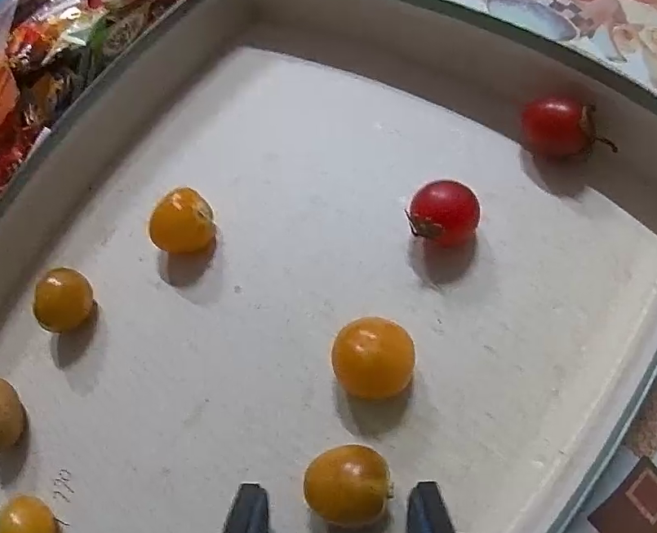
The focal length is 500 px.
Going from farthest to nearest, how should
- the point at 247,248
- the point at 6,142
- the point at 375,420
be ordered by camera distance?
1. the point at 6,142
2. the point at 247,248
3. the point at 375,420

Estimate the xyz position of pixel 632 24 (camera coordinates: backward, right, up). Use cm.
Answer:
(-18.0, 13.4, 12.0)

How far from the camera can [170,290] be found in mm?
165

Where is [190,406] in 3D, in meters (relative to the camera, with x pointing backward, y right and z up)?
(-0.145, -0.042, -0.042)

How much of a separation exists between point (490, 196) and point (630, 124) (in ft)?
0.18

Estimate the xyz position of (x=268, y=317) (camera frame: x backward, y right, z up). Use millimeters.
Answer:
(-152, -18, -15)

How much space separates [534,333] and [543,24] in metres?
0.14

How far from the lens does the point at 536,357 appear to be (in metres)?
0.13

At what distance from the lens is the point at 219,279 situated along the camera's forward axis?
0.531ft

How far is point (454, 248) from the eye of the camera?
0.15 metres

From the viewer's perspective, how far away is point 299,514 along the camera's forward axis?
12.5 cm

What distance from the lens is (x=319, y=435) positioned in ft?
0.44

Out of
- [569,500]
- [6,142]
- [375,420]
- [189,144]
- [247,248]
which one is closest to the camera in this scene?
[569,500]

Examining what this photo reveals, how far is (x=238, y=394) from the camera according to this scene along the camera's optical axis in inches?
5.65

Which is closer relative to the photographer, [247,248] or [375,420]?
[375,420]

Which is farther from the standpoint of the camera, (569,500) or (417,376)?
(417,376)

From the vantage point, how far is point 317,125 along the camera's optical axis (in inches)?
7.18

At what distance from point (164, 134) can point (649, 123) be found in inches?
7.11

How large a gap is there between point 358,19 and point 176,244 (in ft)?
0.38

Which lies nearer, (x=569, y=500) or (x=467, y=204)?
(x=569, y=500)

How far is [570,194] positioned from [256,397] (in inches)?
4.67

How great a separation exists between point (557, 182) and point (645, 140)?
0.03 meters

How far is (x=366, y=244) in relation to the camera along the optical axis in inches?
6.15
